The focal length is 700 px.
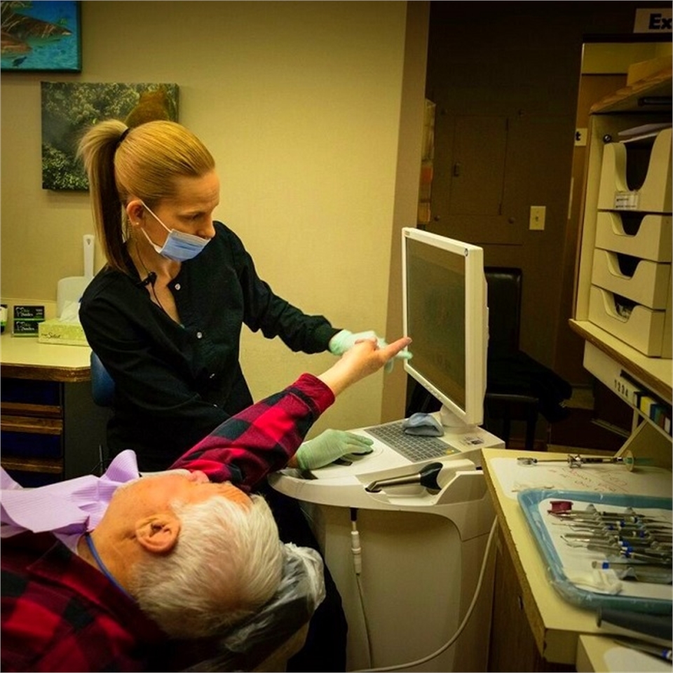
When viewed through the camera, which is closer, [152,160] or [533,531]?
[533,531]

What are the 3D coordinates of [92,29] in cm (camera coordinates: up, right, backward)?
(110, -87, -252)

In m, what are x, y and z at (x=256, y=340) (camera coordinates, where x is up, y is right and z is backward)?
(-0.01, -0.30, -2.59)

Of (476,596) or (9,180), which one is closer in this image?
(476,596)

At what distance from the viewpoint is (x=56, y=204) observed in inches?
105

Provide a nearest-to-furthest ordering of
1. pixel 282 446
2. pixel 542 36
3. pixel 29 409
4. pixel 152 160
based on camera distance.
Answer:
pixel 282 446
pixel 152 160
pixel 29 409
pixel 542 36

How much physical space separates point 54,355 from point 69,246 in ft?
1.72

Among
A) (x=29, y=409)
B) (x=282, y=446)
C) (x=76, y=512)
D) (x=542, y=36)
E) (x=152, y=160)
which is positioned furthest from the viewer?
(x=542, y=36)

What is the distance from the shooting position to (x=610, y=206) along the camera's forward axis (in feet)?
4.33

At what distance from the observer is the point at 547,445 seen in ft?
12.3

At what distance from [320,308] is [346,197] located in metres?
0.40

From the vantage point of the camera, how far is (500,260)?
381 centimetres

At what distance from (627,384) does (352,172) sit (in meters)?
1.44

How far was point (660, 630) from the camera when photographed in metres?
0.85

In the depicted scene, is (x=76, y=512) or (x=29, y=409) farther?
(x=29, y=409)

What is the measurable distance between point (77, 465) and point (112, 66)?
141 centimetres

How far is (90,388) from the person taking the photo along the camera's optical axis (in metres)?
2.32

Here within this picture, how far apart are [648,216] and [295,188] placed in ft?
5.05

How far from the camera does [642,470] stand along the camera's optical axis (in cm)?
137

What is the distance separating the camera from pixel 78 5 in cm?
247

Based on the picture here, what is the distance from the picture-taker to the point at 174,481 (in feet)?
3.34

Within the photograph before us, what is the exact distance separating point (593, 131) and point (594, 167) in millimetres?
71

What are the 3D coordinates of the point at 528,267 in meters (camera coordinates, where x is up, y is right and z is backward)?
(0.37, 1.03, -3.79)
